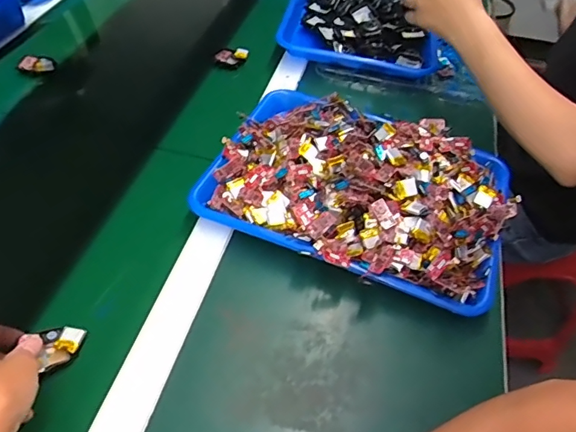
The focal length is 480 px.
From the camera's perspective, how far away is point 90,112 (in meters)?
1.36

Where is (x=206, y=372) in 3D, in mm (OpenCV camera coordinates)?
(-69, 134, 412)

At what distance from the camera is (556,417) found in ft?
1.08

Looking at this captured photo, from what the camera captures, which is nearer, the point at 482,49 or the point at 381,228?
the point at 381,228

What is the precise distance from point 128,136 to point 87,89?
0.540 ft

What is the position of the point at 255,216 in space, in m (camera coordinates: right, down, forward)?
(-0.034, 0.000, 0.503)

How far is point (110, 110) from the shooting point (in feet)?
4.54

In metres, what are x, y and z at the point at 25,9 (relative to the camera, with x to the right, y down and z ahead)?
(-0.429, -0.338, 0.806)

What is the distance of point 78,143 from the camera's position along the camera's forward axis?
1.37 m

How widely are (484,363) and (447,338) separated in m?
0.04

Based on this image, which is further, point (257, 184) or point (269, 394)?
point (257, 184)

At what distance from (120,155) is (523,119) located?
115.4 cm

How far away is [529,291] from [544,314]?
2.99 inches

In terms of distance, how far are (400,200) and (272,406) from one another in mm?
235

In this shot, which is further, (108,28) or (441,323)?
(108,28)

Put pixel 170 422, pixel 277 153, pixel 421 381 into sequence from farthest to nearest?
1. pixel 277 153
2. pixel 421 381
3. pixel 170 422

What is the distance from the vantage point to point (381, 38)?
2.401ft

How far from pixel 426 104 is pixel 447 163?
20.4 centimetres

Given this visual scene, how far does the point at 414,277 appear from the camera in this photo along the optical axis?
1.531 ft

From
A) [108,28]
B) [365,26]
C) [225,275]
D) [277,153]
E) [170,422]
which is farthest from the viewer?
[108,28]

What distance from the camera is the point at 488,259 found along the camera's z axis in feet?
1.58

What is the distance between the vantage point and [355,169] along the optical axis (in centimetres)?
48.9

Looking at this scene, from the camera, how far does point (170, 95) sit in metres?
1.44
